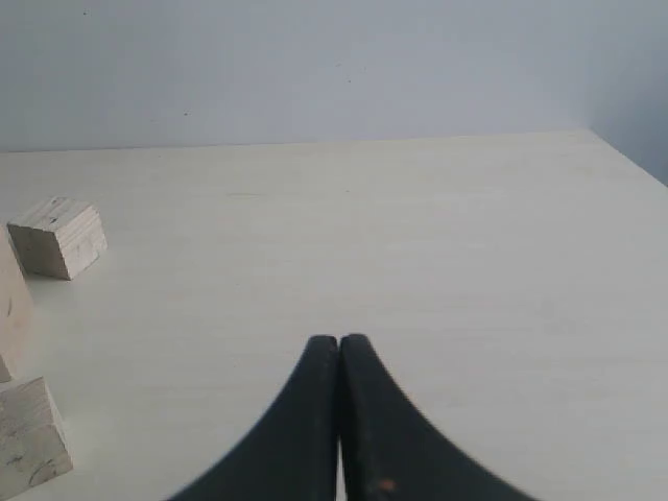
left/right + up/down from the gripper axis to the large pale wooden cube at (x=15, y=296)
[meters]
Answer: 0.229 meters to the left, 0.104 meters down
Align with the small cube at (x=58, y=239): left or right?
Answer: left
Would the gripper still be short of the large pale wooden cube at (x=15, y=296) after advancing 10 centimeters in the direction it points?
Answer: yes
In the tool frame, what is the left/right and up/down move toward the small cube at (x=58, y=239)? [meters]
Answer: 0.218 meters to the left, 0.079 meters down
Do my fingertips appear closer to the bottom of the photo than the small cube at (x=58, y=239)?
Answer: yes
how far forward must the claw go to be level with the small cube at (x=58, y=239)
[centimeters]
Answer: 29.1 centimeters
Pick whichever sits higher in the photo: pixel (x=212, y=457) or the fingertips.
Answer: the fingertips
